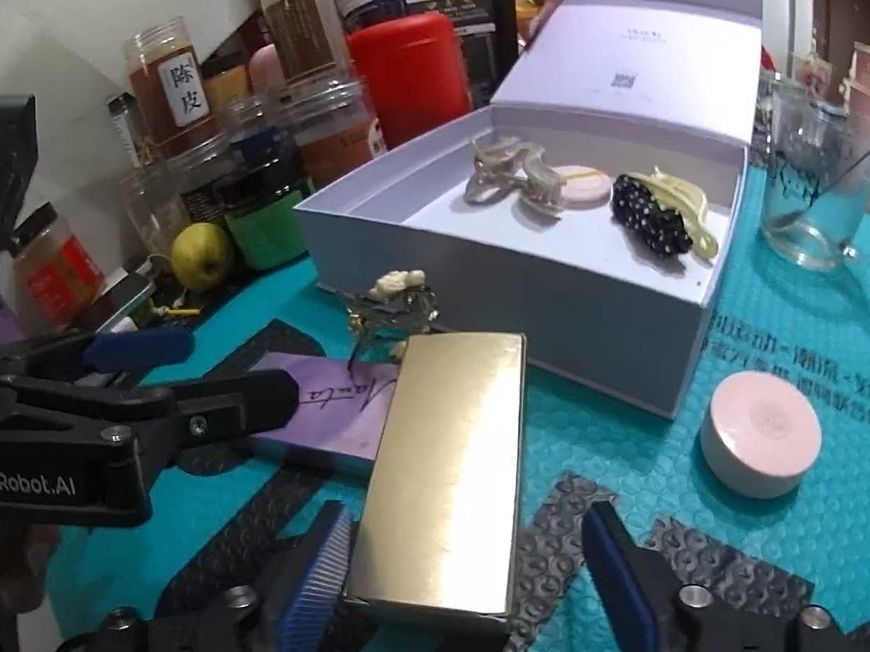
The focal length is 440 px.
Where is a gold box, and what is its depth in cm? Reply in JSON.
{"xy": [435, 552], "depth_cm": 11.0}
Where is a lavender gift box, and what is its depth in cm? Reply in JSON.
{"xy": [335, 426], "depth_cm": 17.1}
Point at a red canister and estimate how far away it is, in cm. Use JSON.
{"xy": [411, 64], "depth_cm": 28.6}
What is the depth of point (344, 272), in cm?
23.8
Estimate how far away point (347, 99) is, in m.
0.269
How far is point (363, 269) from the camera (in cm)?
22.5
